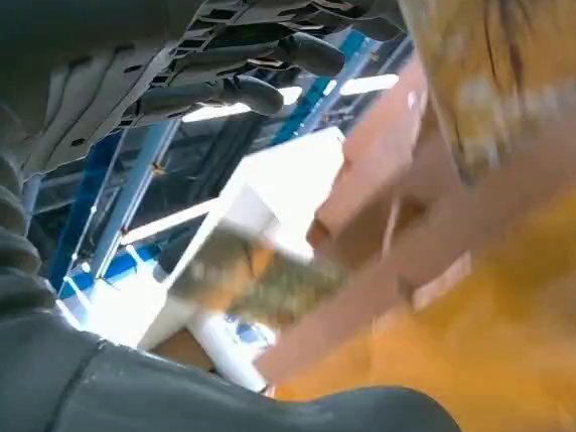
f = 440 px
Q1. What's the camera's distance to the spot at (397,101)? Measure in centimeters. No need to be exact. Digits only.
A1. 24

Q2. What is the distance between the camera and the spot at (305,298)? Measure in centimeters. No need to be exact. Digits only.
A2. 14

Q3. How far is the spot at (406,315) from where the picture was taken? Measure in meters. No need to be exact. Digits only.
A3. 0.12

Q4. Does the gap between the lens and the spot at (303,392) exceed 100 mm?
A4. Yes.

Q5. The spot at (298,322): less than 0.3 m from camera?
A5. Yes.

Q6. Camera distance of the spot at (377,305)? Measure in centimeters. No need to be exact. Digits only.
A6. 12

